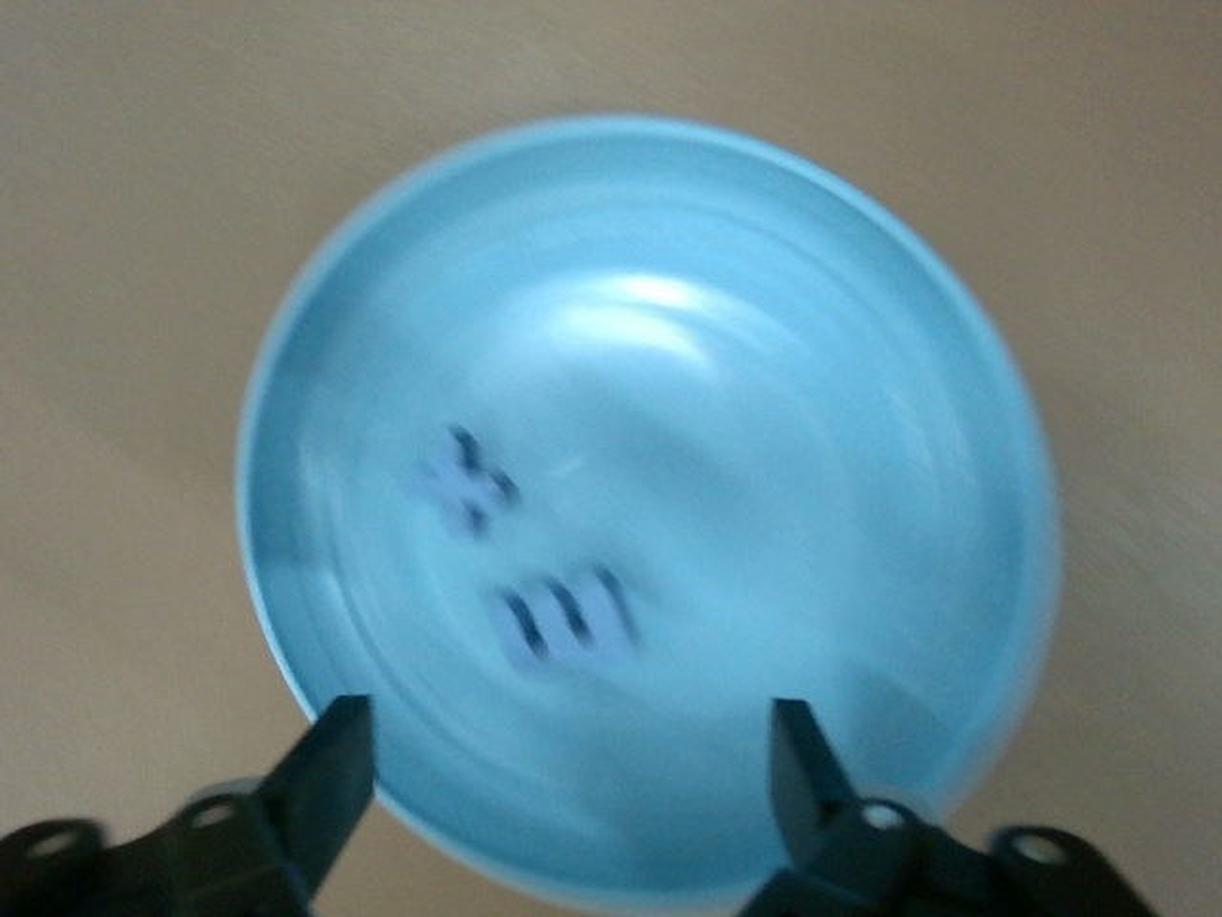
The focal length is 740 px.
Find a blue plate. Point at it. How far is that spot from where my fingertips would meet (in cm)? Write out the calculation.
Where the fingertips would meet: at (570, 746), depth ~ 16.4 cm
Blue plate: at (955, 325), depth ~ 15.9 cm
Ahead = object depth - fingertip depth = 15.9 - 16.4 = -0.5 cm
Right of the fingertips ~ 8.3 cm
Down from the fingertips ~ -9.3 cm
Total distance = sqrt(ahead**2 + right**2 + down**2) = sqrt((-0.5)**2 + 8.3**2 + (-9.3)**2) = 12.5 cm
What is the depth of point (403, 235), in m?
0.181
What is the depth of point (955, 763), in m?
0.175
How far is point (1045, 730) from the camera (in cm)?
19.5
